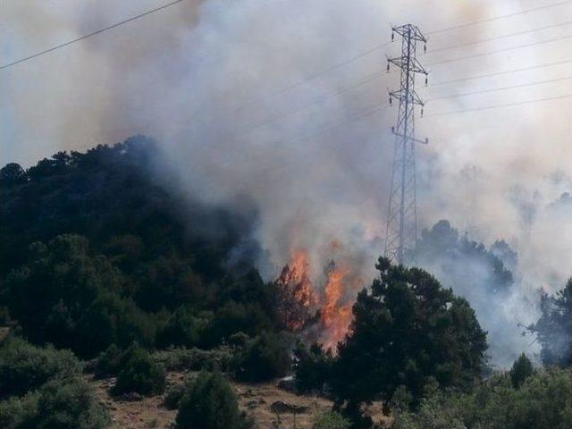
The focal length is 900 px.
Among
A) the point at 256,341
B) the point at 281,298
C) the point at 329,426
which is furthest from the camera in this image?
the point at 281,298

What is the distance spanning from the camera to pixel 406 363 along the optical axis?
127 ft

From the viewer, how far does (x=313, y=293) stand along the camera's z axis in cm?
6719

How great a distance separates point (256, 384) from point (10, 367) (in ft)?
44.5

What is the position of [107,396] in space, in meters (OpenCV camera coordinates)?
(-9.22, 9.41, 46.62)

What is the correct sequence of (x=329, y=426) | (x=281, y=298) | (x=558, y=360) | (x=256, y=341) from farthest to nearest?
1. (x=281, y=298)
2. (x=256, y=341)
3. (x=558, y=360)
4. (x=329, y=426)

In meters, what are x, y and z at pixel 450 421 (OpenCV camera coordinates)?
(5.41, 6.83, 29.75)

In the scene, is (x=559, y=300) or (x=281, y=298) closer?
(x=559, y=300)

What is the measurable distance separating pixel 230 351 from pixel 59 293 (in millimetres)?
15640

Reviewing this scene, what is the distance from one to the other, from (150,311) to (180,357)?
16.5m

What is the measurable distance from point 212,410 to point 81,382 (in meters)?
6.83

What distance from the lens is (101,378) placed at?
50938 millimetres

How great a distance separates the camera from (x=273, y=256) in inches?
3066

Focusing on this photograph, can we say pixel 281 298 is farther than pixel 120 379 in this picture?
Yes

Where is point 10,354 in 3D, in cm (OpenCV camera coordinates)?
(-1574, 798, 5147)

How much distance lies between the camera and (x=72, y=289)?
64.0 meters

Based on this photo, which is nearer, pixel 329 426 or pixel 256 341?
pixel 329 426

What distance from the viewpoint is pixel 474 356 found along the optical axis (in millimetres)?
41812

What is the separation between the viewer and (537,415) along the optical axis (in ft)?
90.5

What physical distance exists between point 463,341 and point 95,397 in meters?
17.2

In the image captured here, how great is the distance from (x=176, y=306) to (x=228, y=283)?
16.5 ft

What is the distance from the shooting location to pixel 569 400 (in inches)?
1077

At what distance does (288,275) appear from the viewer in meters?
69.1
